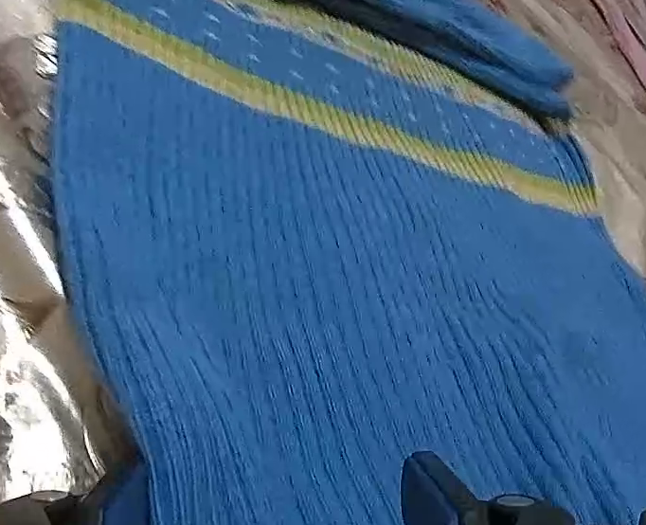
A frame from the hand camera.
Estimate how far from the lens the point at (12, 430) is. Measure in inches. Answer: 5.8 inches
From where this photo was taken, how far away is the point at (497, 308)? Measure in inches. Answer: 11.0 inches
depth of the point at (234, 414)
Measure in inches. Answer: 6.9 inches
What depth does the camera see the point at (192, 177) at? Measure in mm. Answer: 219 millimetres
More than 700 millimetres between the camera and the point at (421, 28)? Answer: no
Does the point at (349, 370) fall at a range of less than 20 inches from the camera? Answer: yes
